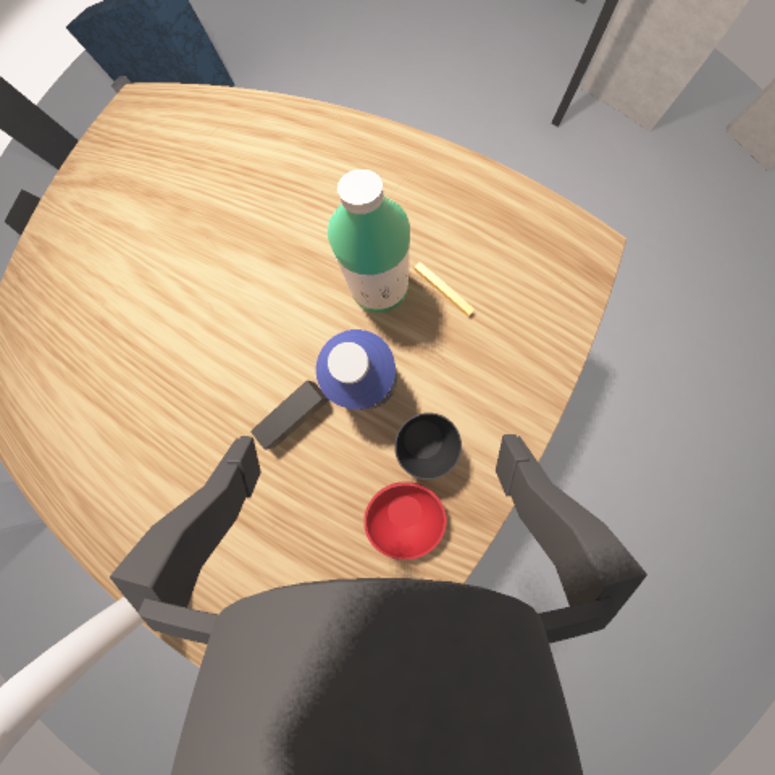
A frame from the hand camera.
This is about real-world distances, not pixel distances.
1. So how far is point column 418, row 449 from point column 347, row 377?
16.6 centimeters
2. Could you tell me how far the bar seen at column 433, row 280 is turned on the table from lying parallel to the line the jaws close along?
44°
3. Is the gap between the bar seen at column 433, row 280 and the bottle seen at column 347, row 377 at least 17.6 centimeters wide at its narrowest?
nope
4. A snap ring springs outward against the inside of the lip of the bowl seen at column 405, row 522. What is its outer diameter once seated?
8.0 centimeters
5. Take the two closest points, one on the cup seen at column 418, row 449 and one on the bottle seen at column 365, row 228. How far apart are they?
12.1 centimeters
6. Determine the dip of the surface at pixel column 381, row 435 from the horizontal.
0°
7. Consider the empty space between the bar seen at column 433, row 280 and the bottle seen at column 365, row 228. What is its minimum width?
1.2 centimeters
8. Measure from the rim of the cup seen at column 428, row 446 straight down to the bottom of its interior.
7.6 centimeters
